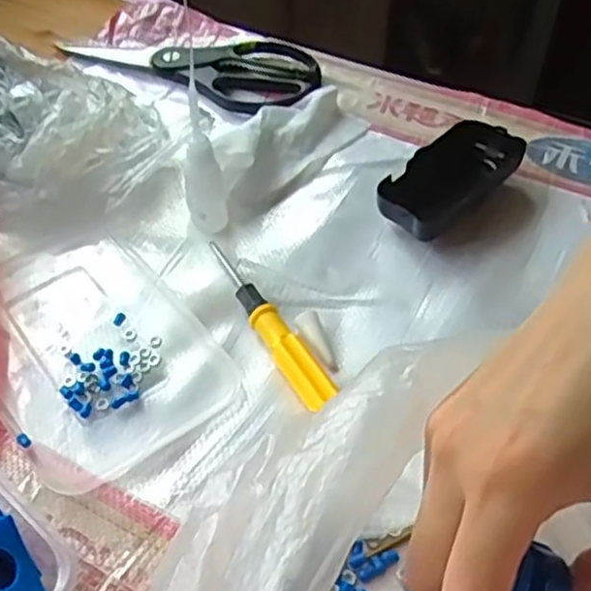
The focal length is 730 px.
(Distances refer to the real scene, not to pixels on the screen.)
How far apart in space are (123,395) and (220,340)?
0.063 m

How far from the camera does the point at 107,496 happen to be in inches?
13.74

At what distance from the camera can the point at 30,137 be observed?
0.463m

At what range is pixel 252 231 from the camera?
47.7 cm

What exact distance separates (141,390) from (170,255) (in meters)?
0.101

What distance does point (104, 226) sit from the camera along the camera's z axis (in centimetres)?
47.8

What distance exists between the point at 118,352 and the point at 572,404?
0.252m

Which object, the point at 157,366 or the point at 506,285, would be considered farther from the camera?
the point at 506,285

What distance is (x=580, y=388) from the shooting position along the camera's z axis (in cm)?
23.2

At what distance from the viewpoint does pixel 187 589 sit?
244 millimetres

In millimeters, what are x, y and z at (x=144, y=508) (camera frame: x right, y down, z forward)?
(-73, 103, 346)

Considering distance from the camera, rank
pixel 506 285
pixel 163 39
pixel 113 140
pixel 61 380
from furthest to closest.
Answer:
pixel 163 39 > pixel 113 140 > pixel 506 285 > pixel 61 380

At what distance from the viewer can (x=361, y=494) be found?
247 millimetres

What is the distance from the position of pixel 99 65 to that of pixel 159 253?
222 millimetres

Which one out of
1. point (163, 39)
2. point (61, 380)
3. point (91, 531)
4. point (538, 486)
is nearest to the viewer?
point (538, 486)

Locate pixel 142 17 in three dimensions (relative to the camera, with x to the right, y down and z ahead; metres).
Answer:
(-0.132, -0.240, 0.636)

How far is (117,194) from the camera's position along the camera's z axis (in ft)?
1.518

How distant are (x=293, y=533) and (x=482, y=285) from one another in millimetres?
259

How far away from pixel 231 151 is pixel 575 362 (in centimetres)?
29.8

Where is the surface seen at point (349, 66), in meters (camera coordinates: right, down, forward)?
(0.044, -0.188, 0.607)

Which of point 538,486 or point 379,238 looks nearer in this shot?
point 538,486

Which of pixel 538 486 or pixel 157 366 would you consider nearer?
pixel 538 486

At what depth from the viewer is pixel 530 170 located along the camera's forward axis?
1.705 feet
